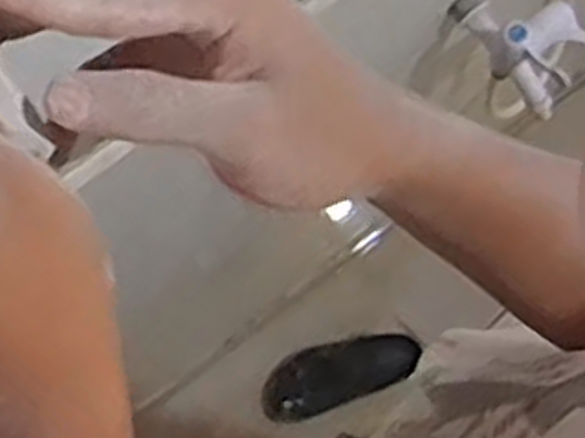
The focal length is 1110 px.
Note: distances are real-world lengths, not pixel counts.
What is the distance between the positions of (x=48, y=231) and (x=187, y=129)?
0.171 feet

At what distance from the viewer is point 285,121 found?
34.3 cm

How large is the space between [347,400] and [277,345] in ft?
0.525

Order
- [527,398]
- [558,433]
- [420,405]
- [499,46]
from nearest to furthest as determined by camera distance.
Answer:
[558,433], [527,398], [420,405], [499,46]

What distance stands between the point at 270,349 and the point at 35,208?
162.6 centimetres

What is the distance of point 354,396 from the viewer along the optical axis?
6.162 feet

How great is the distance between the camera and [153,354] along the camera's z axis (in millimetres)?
1882

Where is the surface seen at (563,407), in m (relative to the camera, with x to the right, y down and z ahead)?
(0.095, 0.066, 0.389)

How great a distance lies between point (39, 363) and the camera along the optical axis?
0.330 meters

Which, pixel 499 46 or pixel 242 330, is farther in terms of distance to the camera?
pixel 242 330

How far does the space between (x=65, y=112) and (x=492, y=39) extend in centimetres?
82.8

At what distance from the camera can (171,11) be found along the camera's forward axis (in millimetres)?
330

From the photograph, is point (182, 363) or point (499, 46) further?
point (182, 363)

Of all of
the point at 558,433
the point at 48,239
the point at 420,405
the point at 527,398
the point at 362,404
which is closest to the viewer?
the point at 48,239

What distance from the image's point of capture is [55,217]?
33.3 centimetres

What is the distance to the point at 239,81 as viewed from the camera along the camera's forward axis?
1.139ft

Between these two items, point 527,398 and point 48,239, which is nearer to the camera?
point 48,239

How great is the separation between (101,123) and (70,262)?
0.044 metres

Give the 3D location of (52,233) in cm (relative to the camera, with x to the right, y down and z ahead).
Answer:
(-7.2, 0.4, 33.2)

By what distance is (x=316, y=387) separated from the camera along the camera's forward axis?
1879mm

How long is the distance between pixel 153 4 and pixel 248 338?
1.626 m

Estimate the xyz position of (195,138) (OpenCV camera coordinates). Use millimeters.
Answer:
(-30, -25, 340)

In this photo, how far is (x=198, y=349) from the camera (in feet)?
6.245
